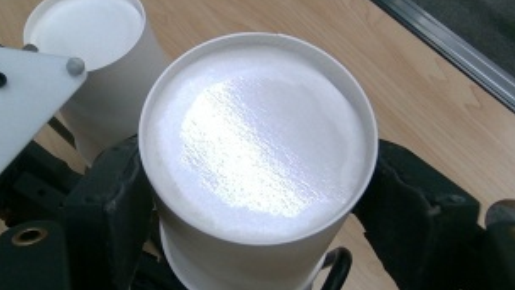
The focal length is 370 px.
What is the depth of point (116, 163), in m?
0.081
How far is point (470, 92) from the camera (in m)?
0.327
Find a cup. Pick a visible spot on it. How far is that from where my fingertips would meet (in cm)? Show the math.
Where the fingertips would meet: at (251, 165), depth ≈ 11.2 cm
Cup: at (260, 136), depth ≈ 8.8 cm
Ahead = object depth − fingertip depth = 8.8 − 11.2 = -2.4 cm
Right of the fingertips ≈ 0.0 cm
Down from the fingertips ≈ -0.8 cm
Straight-line distance = √(ahead² + right² + down²) = √((-2.4)² + 0.0² + (-0.8)²) = 2.5 cm
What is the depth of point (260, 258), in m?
0.080
